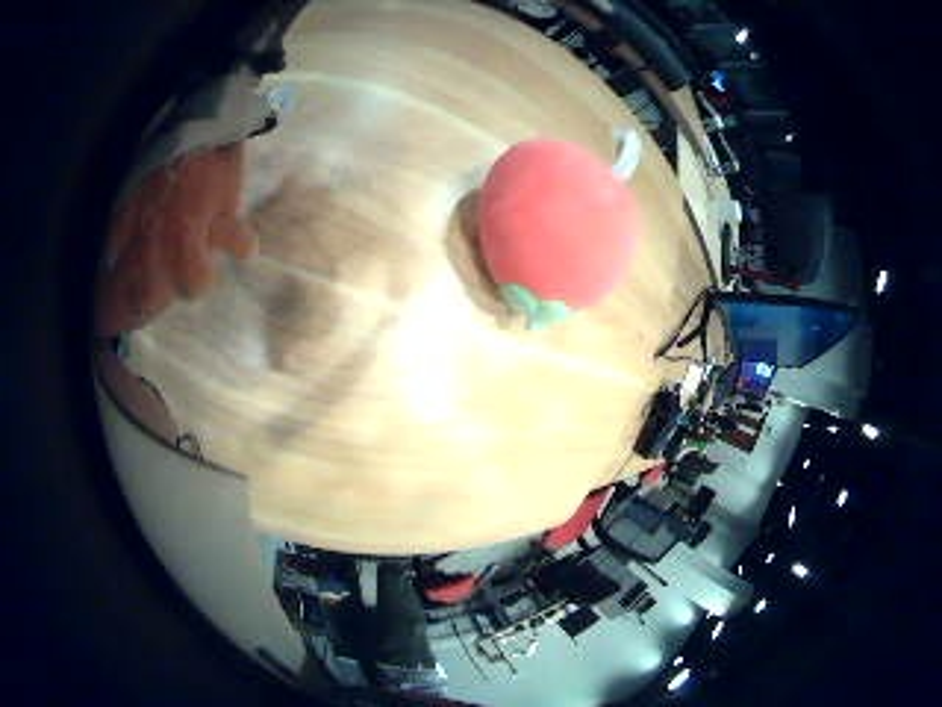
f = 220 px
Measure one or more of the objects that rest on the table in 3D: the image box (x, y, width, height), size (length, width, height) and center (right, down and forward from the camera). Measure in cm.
red plush tomato: [480, 138, 159, 189]; [9.8, 9.4, 9.1]; [4.1, -7.8, 12.9] cm

